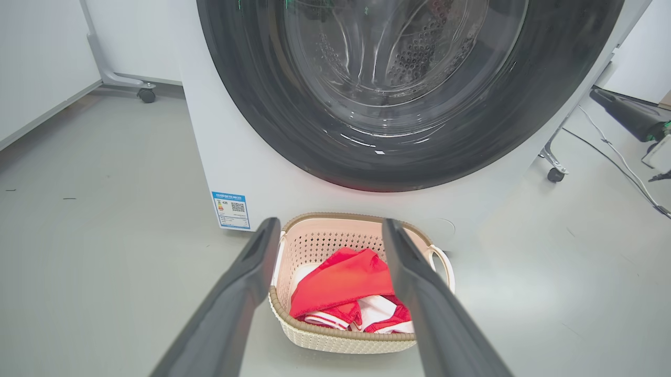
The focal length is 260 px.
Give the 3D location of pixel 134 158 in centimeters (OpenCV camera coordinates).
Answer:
(-56.1, -7.2, 70.7)

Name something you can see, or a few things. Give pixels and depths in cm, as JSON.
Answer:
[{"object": "big white washing machine", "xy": [230, 156], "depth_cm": 43.4}]

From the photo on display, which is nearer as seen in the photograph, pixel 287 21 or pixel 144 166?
pixel 287 21

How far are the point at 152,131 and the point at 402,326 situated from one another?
89.2cm

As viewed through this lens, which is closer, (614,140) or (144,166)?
(144,166)

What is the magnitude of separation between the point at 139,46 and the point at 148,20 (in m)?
0.103

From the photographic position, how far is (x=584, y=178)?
0.996 metres

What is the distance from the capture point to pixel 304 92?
1.180 ft

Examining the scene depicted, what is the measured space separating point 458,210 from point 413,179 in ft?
0.533

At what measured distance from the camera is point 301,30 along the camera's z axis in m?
0.323

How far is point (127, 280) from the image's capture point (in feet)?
1.537

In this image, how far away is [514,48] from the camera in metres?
0.303

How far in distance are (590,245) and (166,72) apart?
1.449 m

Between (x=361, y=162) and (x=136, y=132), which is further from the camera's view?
(x=136, y=132)

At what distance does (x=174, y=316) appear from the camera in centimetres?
43.6

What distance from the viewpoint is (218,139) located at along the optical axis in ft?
1.358

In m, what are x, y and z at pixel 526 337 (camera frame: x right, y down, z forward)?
(0.374, 0.300, 0.488)

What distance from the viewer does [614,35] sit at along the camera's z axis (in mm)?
290
